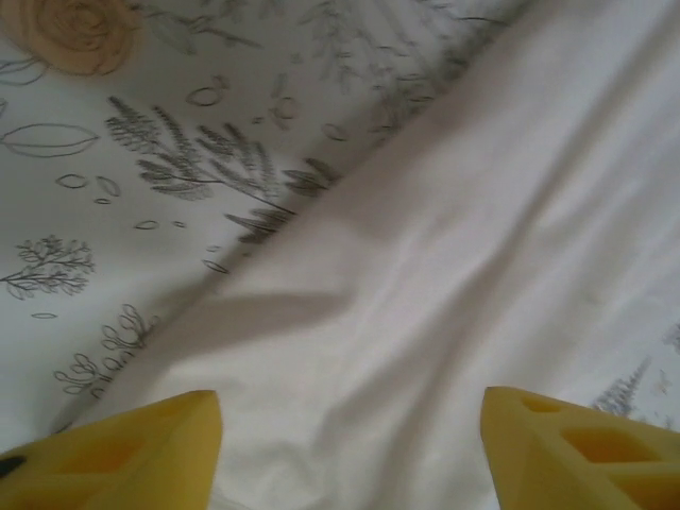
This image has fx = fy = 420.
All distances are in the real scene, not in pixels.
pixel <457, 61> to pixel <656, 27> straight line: 0.092 metres
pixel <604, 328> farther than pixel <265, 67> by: 0.092 metres
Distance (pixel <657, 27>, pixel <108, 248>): 0.216 metres
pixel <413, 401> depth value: 0.179 metres
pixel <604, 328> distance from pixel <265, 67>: 0.203 metres
